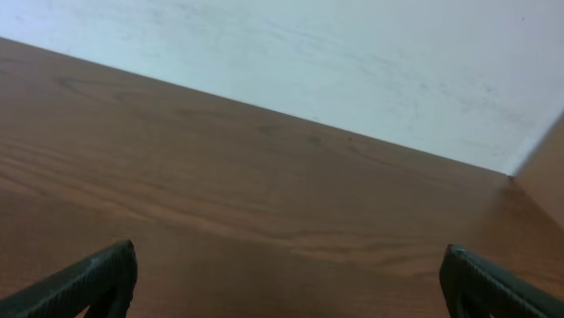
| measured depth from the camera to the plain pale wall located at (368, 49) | 55 cm |
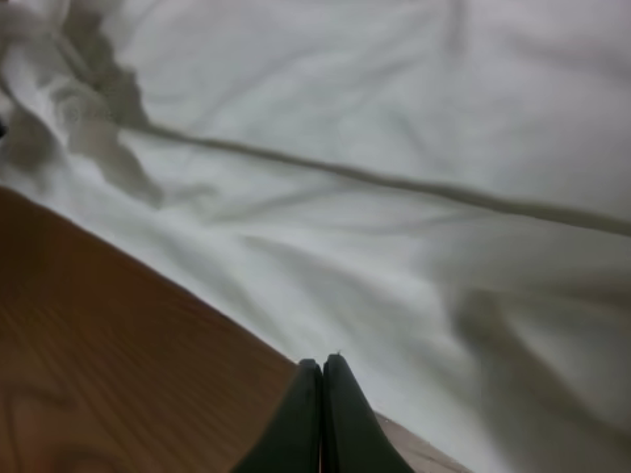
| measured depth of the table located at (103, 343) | 25 cm |
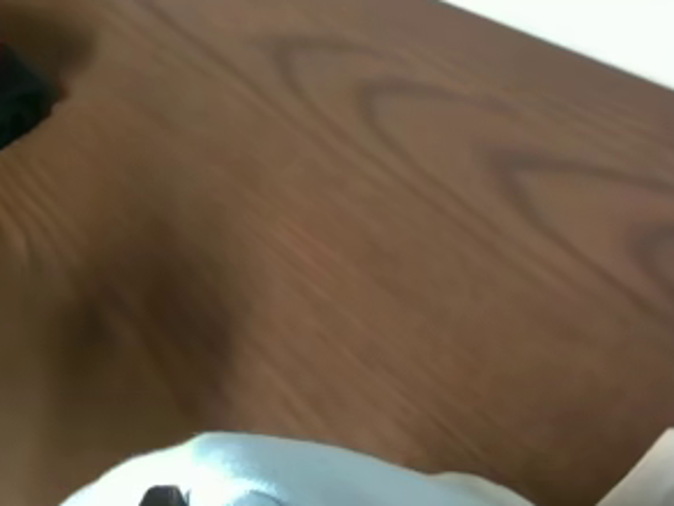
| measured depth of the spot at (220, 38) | 59 cm |
